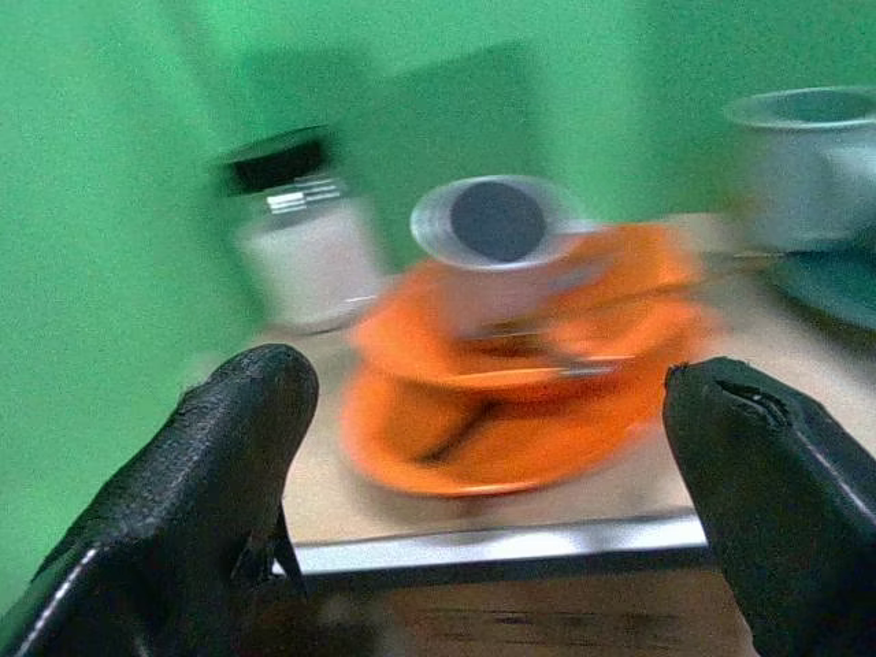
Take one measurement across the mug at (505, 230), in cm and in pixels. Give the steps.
Actual size ≈ 8.9 cm
Endpoints: (488, 177), (533, 311)
Size in pixels = √((533 − 488)² + (311 − 177)²) = 141 px
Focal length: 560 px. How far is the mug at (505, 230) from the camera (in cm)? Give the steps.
Distance = focal length × actual size / size in pixels = 560 × 8.9 / 141 = 35.3 cm
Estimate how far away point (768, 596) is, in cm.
7.0
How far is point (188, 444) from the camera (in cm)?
6.6
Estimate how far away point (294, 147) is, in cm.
41.4
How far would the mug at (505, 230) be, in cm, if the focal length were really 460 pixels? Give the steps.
Distance = focal length × actual size / size in pixels = 460 × 8.9 / 141 = 29.0 cm
